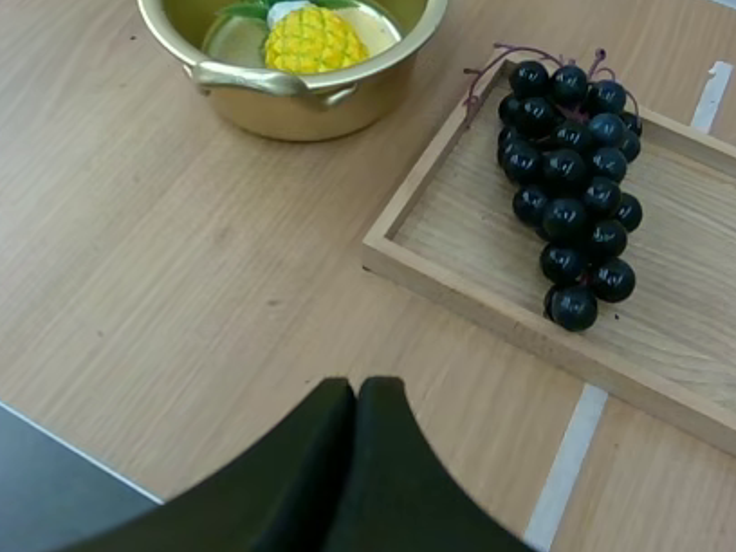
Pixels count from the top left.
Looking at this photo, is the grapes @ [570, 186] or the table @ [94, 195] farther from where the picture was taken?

table

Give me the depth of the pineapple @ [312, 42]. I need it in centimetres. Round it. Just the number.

36

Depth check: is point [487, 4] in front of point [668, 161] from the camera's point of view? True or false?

False

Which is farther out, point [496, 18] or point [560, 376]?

point [496, 18]

